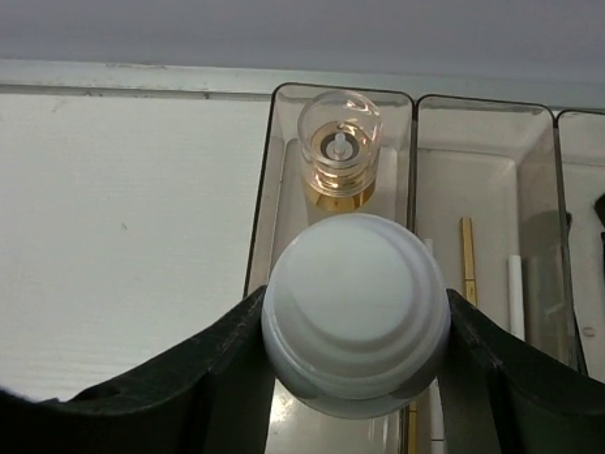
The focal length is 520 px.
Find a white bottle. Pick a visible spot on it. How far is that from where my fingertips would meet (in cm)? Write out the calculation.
Where the fingertips would meet: pixel (355, 298), depth ≈ 14.9 cm
White bottle: pixel (355, 312), depth ≈ 9.0 cm
Ahead = object depth − fingertip depth = 9.0 − 14.9 = -5.9 cm
Right of the fingertips ≈ 0.0 cm
Down from the fingertips ≈ -0.6 cm
Total distance = √(ahead² + right² + down²) = √((-5.9)² + 0.0² + (-0.6)²) = 5.9 cm
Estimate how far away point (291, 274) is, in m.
0.096
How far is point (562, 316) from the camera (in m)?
0.263
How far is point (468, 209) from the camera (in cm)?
33.2
